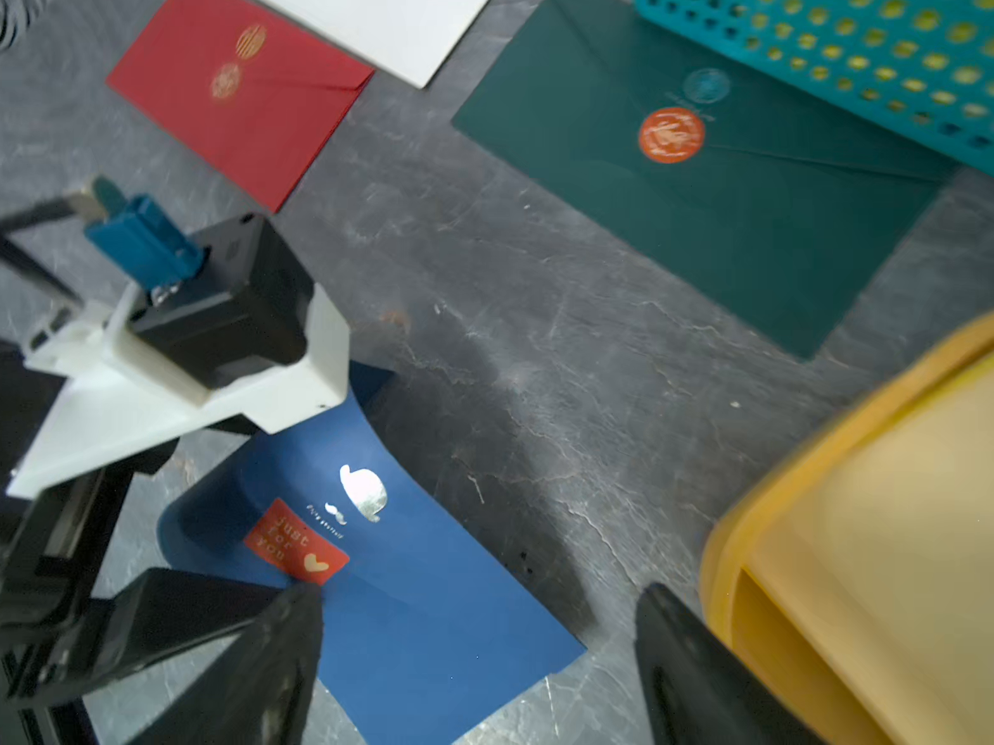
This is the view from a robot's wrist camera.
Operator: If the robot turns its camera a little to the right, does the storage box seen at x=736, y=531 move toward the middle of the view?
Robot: yes
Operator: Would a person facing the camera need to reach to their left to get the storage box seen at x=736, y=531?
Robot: yes
